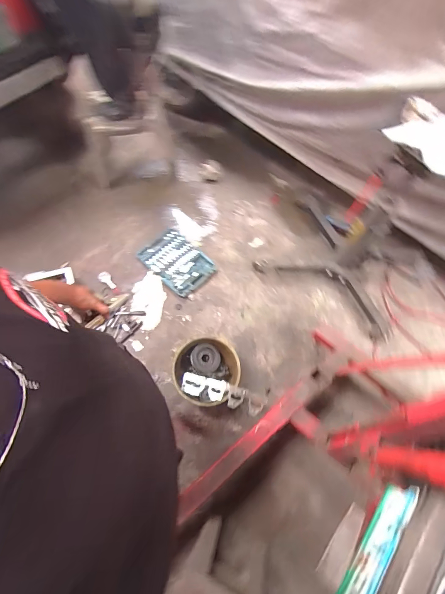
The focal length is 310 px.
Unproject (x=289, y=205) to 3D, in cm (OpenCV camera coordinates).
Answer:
(42.9, -59.0, 202.2)

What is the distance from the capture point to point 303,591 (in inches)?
48.06

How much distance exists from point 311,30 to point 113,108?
1.027m

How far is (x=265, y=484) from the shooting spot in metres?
1.452

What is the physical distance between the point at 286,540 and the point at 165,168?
6.880 feet

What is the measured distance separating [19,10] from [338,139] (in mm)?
1500

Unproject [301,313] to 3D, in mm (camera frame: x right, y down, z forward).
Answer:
(415, 88, 1661)

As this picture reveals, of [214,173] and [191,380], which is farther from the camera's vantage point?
[214,173]

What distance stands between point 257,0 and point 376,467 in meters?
1.915

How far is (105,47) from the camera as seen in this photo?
1.388 m

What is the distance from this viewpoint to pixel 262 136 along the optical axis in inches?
76.88

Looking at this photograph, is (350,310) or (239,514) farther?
(350,310)

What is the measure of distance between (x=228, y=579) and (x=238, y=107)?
7.583 ft

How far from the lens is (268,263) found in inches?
67.07

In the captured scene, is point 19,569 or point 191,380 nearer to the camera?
point 19,569

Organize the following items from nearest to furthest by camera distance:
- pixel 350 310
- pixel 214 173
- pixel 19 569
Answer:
pixel 19 569
pixel 350 310
pixel 214 173

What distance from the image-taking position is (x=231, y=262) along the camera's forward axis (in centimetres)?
185.6

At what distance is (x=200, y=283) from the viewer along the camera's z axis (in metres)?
1.729

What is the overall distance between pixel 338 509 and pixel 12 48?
2308mm

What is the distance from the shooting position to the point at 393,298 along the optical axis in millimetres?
1849

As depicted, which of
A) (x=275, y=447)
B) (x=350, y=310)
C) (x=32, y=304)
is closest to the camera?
(x=32, y=304)

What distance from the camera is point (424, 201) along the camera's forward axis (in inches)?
64.54

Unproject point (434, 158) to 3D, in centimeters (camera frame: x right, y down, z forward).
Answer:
(71.3, -46.6, 104.8)
